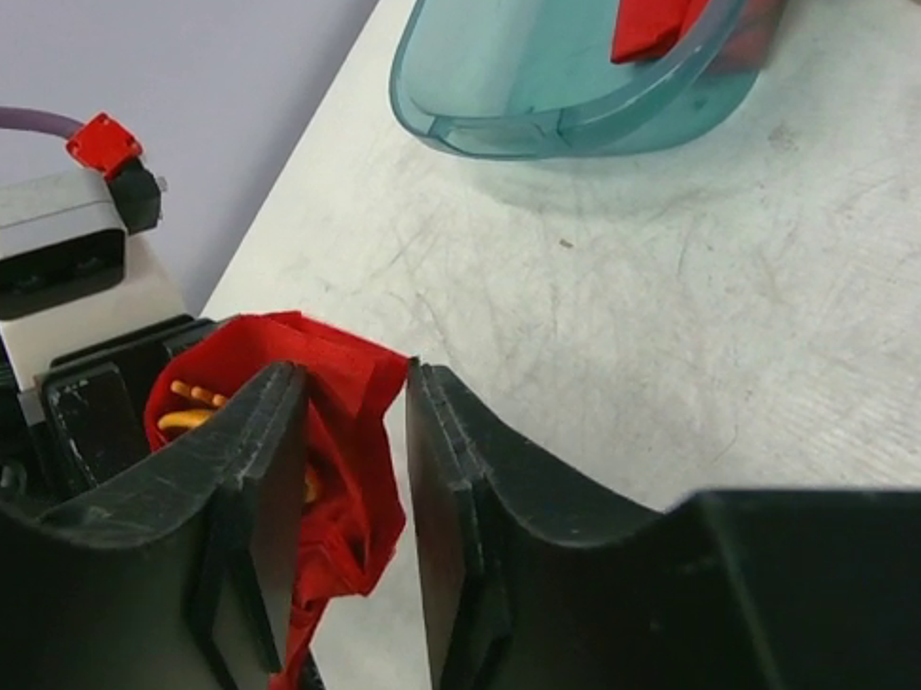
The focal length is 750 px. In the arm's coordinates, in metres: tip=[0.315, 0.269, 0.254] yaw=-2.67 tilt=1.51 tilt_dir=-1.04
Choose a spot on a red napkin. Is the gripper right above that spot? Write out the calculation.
Red napkin: at (351, 529)
Going straight down, the gripper lands at: (343, 366)
Error right in the picture: about -0.019 m
Error up in the picture: about -0.024 m
Picture right, in the arm's axes = (cos(yaw), sin(yaw)) = (cos(-2.67), sin(-2.67)) = (-0.891, -0.454)
Picture up, in the arm's axes = (-sin(yaw), cos(yaw)) = (0.454, -0.891)
Move = error right * picture right + error up * picture up = -0.019 * (-0.891, -0.454) + (-0.024) * (0.454, -0.891) = (0.006, 0.030) m
Goal = tip + move = (0.315, 0.269) + (0.006, 0.030) = (0.321, 0.299) m
Distance to move = sqrt(0.006^2 + 0.030^2) = 0.031 m
Lined up (within 0.02 m)? 0.031 >= 0.02, so no
